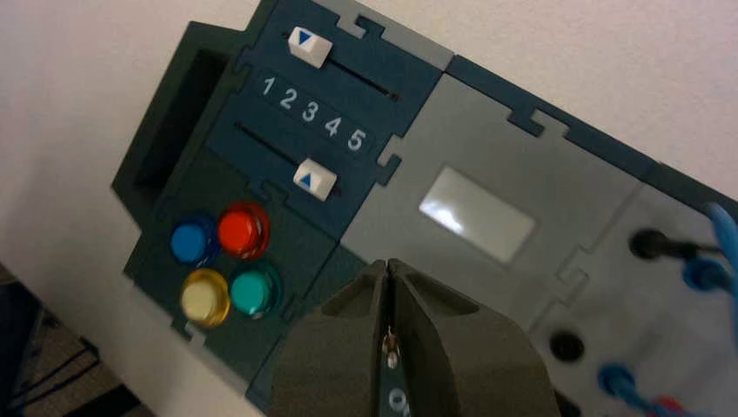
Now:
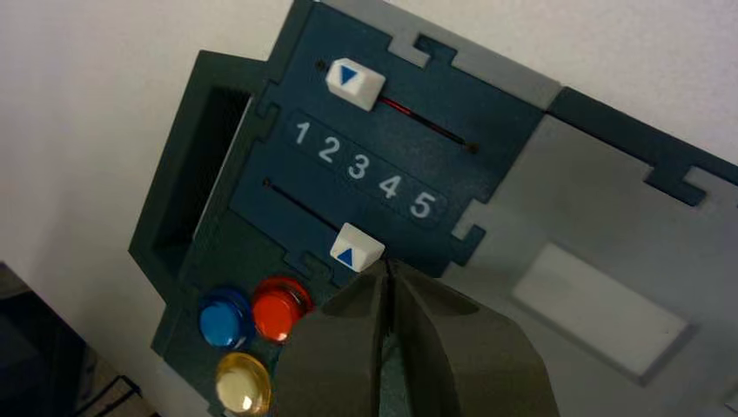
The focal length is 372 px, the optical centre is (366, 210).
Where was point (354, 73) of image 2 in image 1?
[309, 36]
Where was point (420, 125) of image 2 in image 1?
[357, 80]
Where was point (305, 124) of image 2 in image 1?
[271, 79]
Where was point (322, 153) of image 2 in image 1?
[283, 101]
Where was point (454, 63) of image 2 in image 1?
[383, 36]
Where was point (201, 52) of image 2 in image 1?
[191, 23]
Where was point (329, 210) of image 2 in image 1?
[285, 146]
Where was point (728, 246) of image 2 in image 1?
[557, 163]
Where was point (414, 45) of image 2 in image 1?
[355, 23]
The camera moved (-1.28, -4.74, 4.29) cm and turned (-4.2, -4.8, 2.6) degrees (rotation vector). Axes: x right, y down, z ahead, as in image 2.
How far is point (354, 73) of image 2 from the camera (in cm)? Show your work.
In image 1: (309, 36)
Lens distortion: small
Without the rotation = (309, 36) rotated by (4.2, 4.8, -2.6) degrees = (330, 6)
Parallax in y = 6 − 73 = -67 px
Pixels from centre = 6 − 210 = -204 px
Depth = (focal length × move down − pixels from centre × move ahead) ÷ parallax = (372 × (-4.74) − (-204) × 4.29) ÷ (-67) = (-1763.28 − (-875.16)) ÷ (-67) = -888.12 ÷ (-67) = 13.3 cm
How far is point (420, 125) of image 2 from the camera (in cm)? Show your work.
In image 1: (357, 80)
Lens distortion: small
Without the rotation = (357, 80) rotated by (4.2, 4.8, -2.6) degrees = (382, 48)
Parallax in y = 48 − 125 = -77 px
Pixels from centre = 48 − 210 = -162 px
Depth = (focal length × move down − pixels from centre × move ahead) ÷ parallax = (372 × (-4.74) − (-162) × 4.29) ÷ (-77) = (-1763.28 − (-694.98)) ÷ (-77) = -1068.3 ÷ (-77) = 13.9 cm
